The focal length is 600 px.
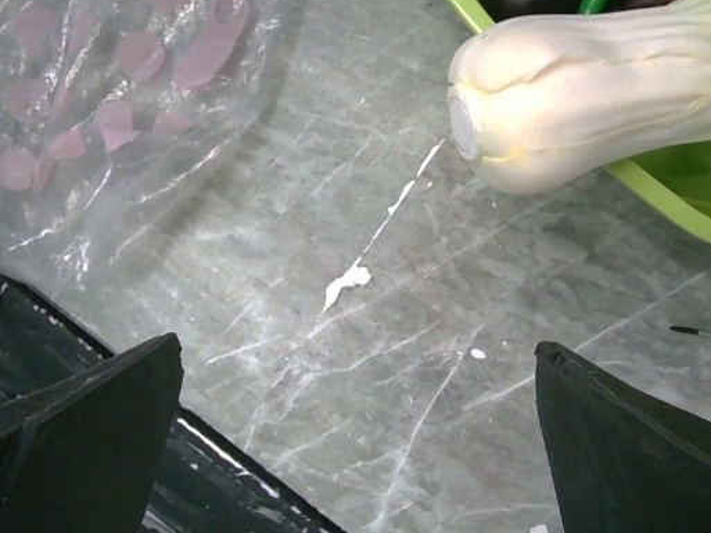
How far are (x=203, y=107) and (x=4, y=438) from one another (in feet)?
0.964

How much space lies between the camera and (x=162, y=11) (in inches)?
13.86

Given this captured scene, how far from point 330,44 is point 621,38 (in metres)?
0.177

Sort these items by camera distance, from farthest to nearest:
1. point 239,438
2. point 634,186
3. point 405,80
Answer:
1. point 239,438
2. point 405,80
3. point 634,186

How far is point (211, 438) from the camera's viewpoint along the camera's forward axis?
14.44 inches

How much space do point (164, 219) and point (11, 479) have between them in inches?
11.49

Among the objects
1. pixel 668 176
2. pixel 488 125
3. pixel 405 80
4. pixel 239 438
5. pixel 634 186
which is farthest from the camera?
pixel 239 438

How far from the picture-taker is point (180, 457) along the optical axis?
0.371 metres

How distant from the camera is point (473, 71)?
0.194 m

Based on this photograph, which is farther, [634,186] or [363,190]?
[363,190]

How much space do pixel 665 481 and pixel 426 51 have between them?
0.932ft

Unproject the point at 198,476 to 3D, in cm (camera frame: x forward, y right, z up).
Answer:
(36.9, -9.6, -12.9)

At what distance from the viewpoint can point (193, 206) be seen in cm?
35.8

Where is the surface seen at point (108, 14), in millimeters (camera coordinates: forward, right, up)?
(359, -145, 148)

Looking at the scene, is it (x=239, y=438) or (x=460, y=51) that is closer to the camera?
(x=460, y=51)

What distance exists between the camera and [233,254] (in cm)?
35.5

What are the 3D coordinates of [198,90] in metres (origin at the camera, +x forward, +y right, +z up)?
(0.351, -0.090, 0.101)

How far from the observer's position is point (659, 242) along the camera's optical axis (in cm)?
30.6

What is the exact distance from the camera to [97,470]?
10.7cm

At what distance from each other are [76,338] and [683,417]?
36.5 centimetres

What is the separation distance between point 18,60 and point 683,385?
428 millimetres

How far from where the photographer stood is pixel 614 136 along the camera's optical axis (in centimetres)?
19.7

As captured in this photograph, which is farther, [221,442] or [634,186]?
[221,442]
